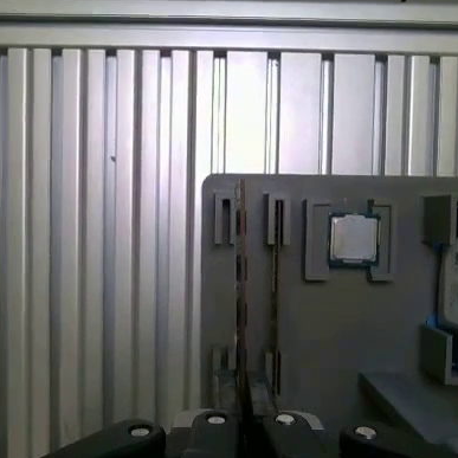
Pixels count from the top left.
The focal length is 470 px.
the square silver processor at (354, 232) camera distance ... 13 inches.
